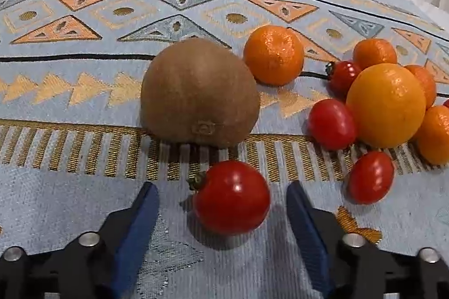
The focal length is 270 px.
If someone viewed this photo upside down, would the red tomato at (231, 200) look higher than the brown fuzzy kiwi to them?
Yes
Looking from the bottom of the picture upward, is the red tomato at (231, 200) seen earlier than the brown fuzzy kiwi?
Yes
